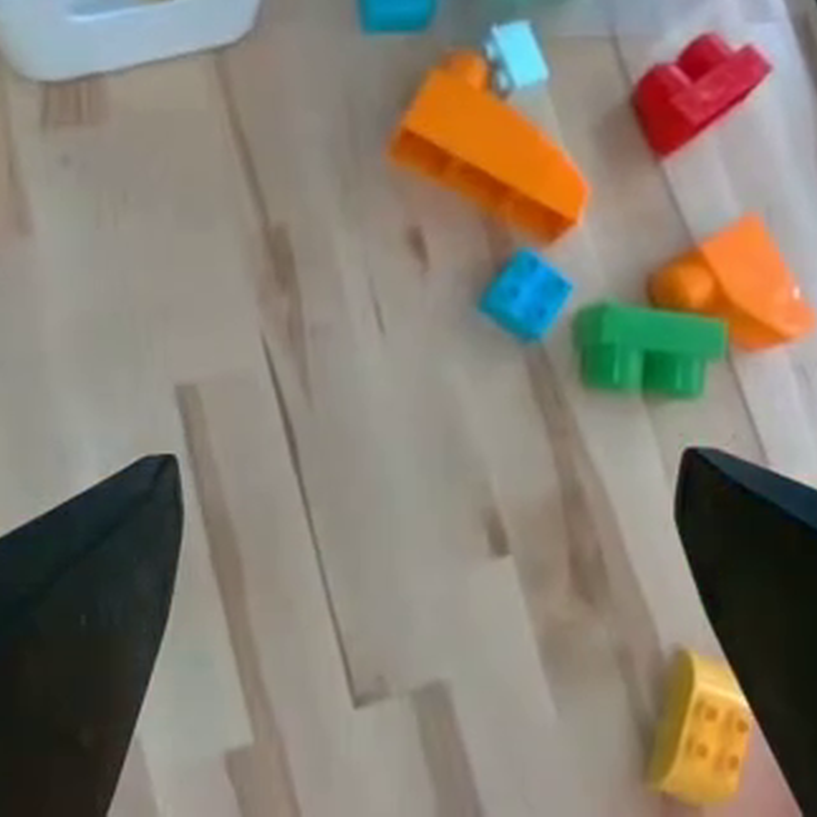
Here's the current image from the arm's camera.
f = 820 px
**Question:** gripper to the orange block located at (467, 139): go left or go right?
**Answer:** right

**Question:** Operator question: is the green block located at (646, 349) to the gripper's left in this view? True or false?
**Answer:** False.

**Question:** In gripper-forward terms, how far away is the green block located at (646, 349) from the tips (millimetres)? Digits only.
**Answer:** 261

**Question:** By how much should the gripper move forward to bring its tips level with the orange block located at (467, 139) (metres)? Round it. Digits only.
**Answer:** 0.29

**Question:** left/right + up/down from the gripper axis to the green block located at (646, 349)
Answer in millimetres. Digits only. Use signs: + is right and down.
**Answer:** [116, 75]

